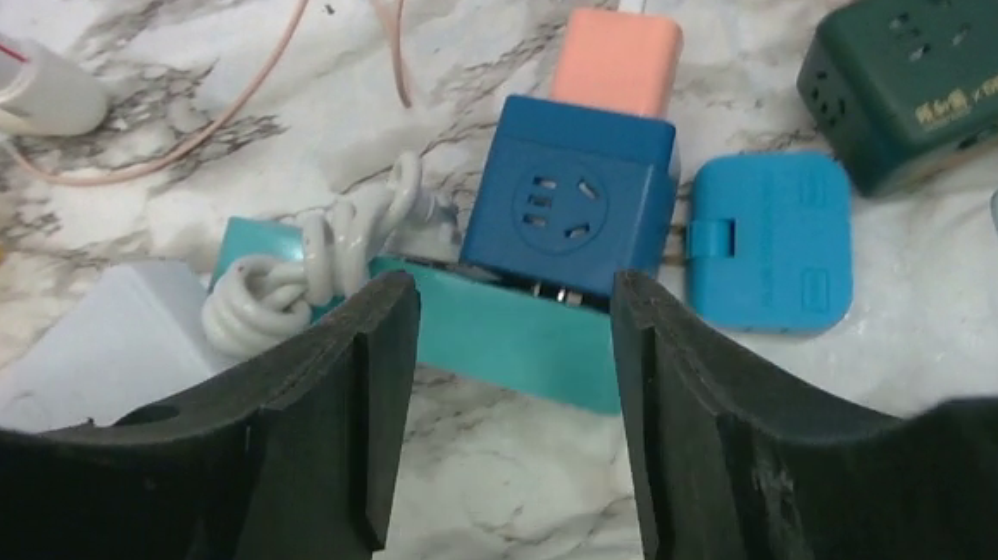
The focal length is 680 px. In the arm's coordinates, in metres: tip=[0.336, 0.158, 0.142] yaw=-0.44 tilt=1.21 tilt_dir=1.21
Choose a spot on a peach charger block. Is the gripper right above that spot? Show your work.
Peach charger block: pixel (619, 59)
Where the gripper would land: (571, 332)
Offset right in the picture ≈ 0.021 m
Offset up in the picture ≈ 0.093 m
Picture right, in the arm's axes = (cos(yaw), sin(yaw)) = (cos(-0.44), sin(-0.44)) = (0.905, -0.426)
Picture up, in the arm's axes = (-sin(yaw), cos(yaw)) = (0.426, 0.905)
Move = offset right × picture right + offset up × picture up = 0.021 × (0.905, -0.426) + 0.093 × (0.426, 0.905) = (0.059, 0.075) m
New position = tip + move = (0.336, 0.158) + (0.059, 0.075) = (0.395, 0.233) m
Distance to move = √(0.059² + 0.075²) = 0.095 m
Lined up (within 0.02 m)? 0.095 ≥ 0.02, so no
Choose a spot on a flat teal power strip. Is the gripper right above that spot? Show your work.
Flat teal power strip: pixel (538, 343)
Where the gripper would land: (571, 332)
Offset right in the picture ≈ -0.011 m
Offset up in the picture ≈ -0.003 m
Picture right, in the arm's axes = (cos(yaw), sin(yaw)) = (cos(-0.44), sin(-0.44)) = (0.905, -0.426)
Picture up, in the arm's axes = (-sin(yaw), cos(yaw)) = (0.426, 0.905)
Move = offset right × picture right + offset up × picture up = -0.011 × (0.905, -0.426) + (-0.003) × (0.426, 0.905) = (-0.011, 0.002) m
New position = tip + move = (0.336, 0.158) + (-0.011, 0.002) = (0.325, 0.160) m
Distance to move = √((-0.011)² + 0.002²) = 0.011 m
Lined up (within 0.02 m)? 0.011 < 0.02, so yes
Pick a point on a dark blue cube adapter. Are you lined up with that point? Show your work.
Dark blue cube adapter: pixel (569, 193)
Where the gripper would land: (571, 332)
Offset right in the picture ≈ 0.003 m
Offset up in the picture ≈ 0.042 m
Picture right, in the arm's axes = (cos(yaw), sin(yaw)) = (cos(-0.44), sin(-0.44)) = (0.905, -0.426)
Picture up, in the arm's axes = (-sin(yaw), cos(yaw)) = (0.426, 0.905)
Move = offset right × picture right + offset up × picture up = 0.003 × (0.905, -0.426) + 0.042 × (0.426, 0.905) = (0.021, 0.037) m
New position = tip + move = (0.336, 0.158) + (0.021, 0.037) = (0.357, 0.195) m
Distance to move = √(0.021² + 0.037²) = 0.043 m
Lined up (within 0.02 m)? 0.043 ≥ 0.02, so no
